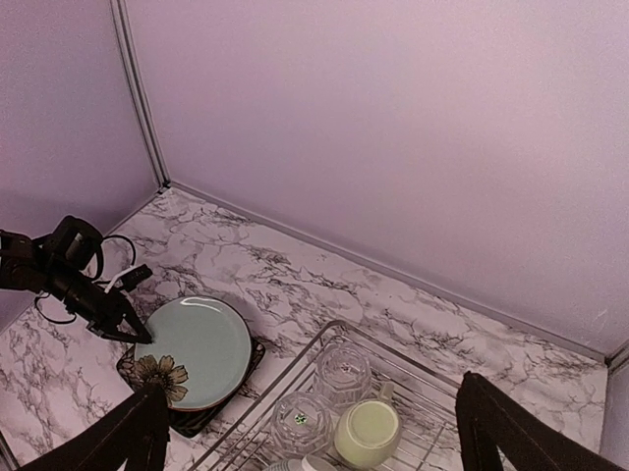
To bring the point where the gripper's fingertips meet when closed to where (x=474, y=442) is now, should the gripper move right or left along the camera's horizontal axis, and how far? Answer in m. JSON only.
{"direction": "right", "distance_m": 0.047}

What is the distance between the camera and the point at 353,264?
653mm

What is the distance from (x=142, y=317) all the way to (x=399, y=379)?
0.462 metres

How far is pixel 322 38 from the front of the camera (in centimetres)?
44.1

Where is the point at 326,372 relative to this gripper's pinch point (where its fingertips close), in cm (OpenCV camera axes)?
(2.2, 11.6, 29.0)

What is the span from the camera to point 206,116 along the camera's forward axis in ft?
2.206

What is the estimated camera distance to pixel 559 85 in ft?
0.991

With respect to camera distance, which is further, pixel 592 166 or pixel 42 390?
pixel 42 390

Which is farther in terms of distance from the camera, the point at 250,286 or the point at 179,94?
the point at 179,94

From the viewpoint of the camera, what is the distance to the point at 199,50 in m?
0.571

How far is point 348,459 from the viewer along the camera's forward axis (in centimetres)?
33.0

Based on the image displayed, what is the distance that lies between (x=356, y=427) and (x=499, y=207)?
365 mm

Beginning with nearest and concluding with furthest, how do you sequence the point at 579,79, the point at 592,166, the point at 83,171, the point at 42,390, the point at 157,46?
the point at 579,79 → the point at 592,166 → the point at 42,390 → the point at 157,46 → the point at 83,171

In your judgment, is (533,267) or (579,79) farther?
(533,267)

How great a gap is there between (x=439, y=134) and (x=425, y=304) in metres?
0.301

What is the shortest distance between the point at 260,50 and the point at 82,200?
22.28 inches

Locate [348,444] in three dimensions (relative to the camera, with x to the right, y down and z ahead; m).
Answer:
(0.044, 0.225, 0.312)

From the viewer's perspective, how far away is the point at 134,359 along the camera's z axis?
0.481 metres

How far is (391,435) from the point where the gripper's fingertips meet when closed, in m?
0.280

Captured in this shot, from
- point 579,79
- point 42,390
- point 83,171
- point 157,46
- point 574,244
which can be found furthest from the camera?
point 83,171

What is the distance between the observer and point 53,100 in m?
0.556

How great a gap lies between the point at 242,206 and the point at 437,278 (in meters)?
0.464

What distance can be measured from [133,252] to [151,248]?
4.7cm

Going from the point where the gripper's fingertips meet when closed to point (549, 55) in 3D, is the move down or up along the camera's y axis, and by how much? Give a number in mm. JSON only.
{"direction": "up", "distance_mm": 260}

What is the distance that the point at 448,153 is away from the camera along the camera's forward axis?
0.449m

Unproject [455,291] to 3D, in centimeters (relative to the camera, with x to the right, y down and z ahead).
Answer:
(27.8, 11.0, 58.7)

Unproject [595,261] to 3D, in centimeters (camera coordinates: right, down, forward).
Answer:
(44.7, 4.4, 39.2)
